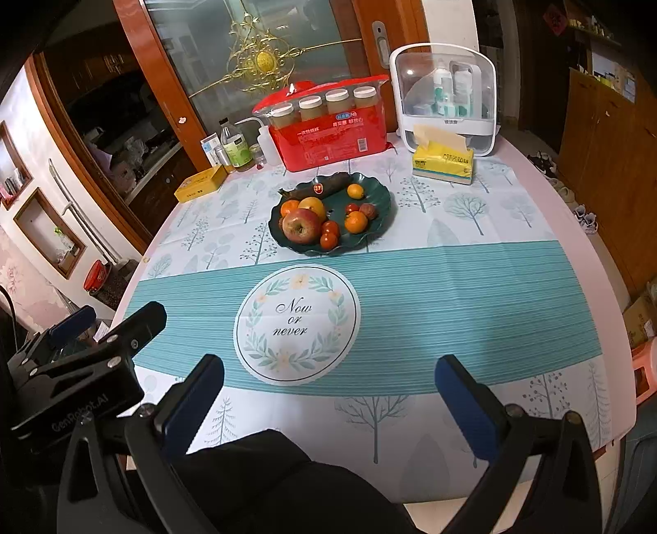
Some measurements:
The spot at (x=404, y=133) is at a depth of 51.9 cm.
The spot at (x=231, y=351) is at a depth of 36.2 cm.
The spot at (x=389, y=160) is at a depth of 56.8 cm.
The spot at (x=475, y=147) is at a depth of 49.1 cm.
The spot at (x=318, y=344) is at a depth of 33.7 cm.
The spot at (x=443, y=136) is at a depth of 45.2 cm.
